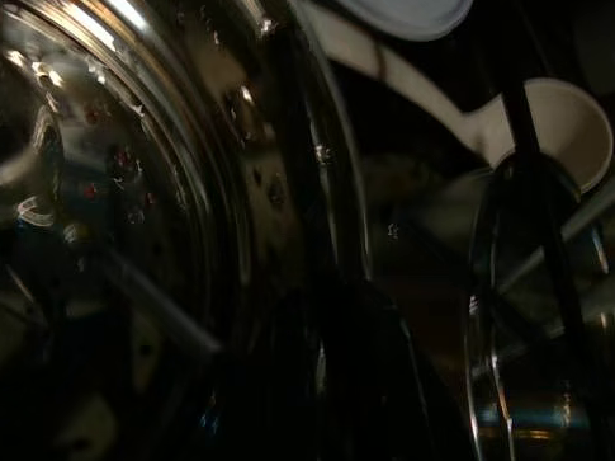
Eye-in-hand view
Looking at point (304, 334) and point (112, 20), what sits nearer the lens is point (304, 334).
The depth of point (85, 57) is 16cm.
Measured point to point, point (112, 20) and point (304, 334) are 12cm apart.
Point (358, 188) lies at roughly 15cm from the camera.
By my estimate, point (350, 189) is 15cm from the camera.
Seen from the camera, point (118, 50) lies at a depth of 16cm.
